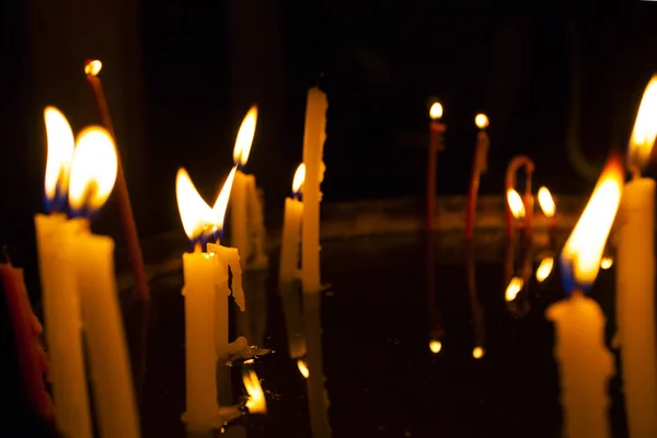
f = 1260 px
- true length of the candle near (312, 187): 10.1 cm
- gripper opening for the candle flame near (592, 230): 1.1 cm
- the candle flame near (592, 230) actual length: 4.4 cm
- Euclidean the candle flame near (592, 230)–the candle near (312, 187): 24.8 cm
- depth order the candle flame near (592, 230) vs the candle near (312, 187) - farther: The candle
